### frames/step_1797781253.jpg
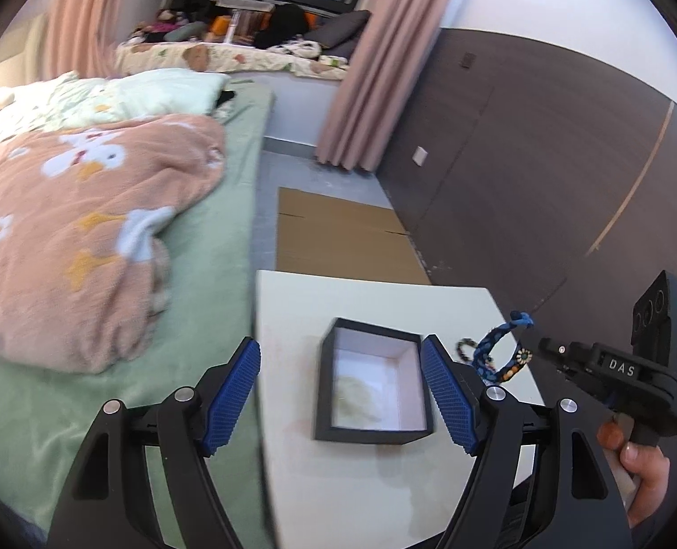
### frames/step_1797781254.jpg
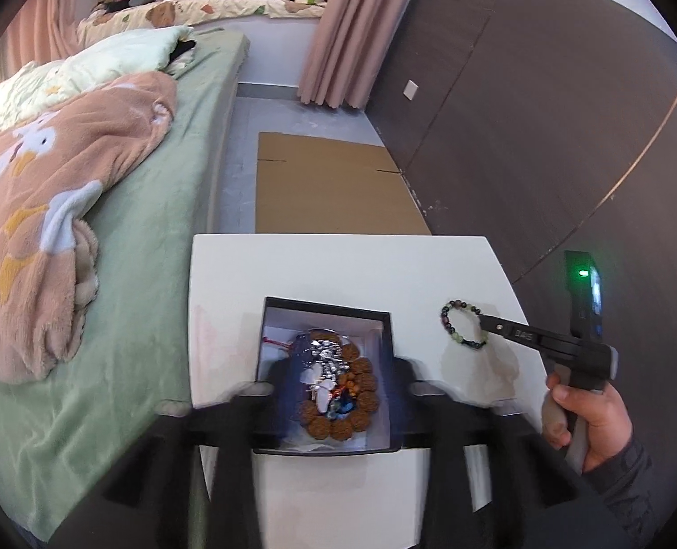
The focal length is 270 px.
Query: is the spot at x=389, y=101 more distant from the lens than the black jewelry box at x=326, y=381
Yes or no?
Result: yes
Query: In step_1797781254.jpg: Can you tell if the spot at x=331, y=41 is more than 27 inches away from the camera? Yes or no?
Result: yes
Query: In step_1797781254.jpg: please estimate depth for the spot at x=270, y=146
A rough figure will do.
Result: 45 inches or so.
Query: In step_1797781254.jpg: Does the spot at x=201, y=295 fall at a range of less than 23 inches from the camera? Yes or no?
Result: yes
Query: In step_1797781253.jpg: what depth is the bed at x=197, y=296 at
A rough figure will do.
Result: The depth is 12 inches.
